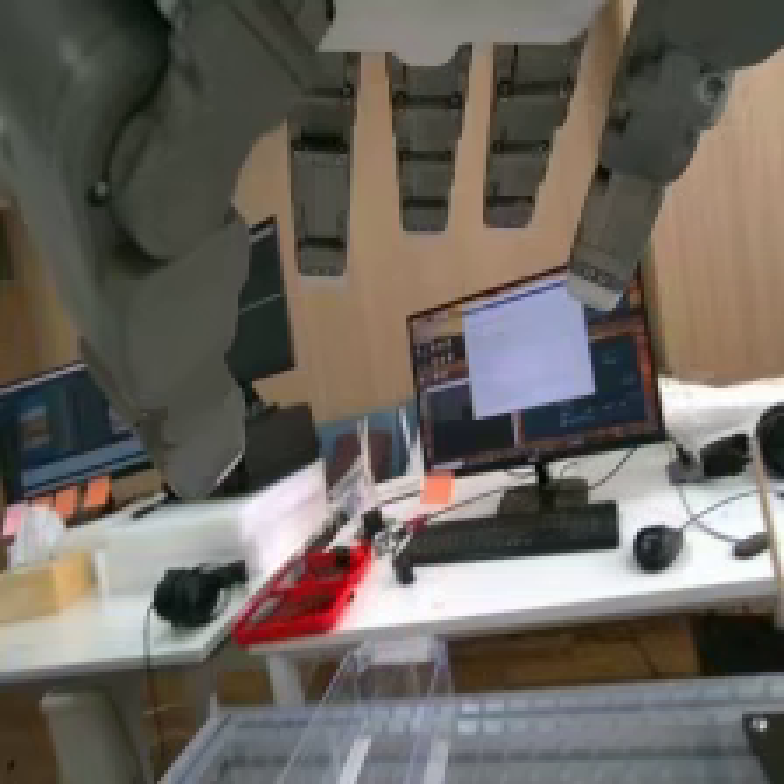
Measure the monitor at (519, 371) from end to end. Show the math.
Actual size ≈ 52.3 cm
Opposite edges: (417, 388), (648, 351)
Size in the image = √((648 - 417)² + (388 - 351)²) = 234 px
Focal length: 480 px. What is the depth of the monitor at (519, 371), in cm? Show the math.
Depth = focal length × actual size / size in the image = 480 × 52.3 / 234 = 107.3 cm
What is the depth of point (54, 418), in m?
1.681
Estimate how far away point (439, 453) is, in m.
1.187
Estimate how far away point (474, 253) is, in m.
2.856
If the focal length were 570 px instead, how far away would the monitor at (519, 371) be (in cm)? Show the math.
Depth = focal length × actual size / size in the image = 570 × 52.3 / 234 = 127.4 cm
